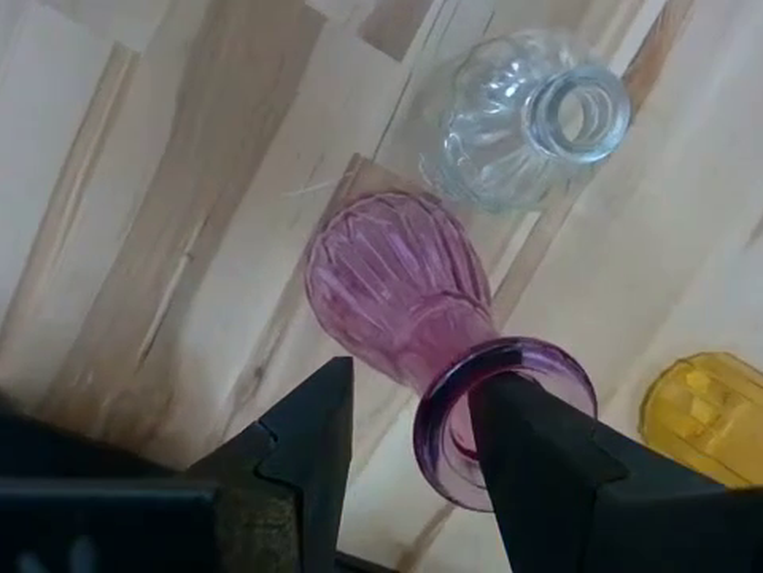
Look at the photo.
required lateral move for the yellow vase: Right.
the yellow vase approach depth from the fingertips: 100 mm.
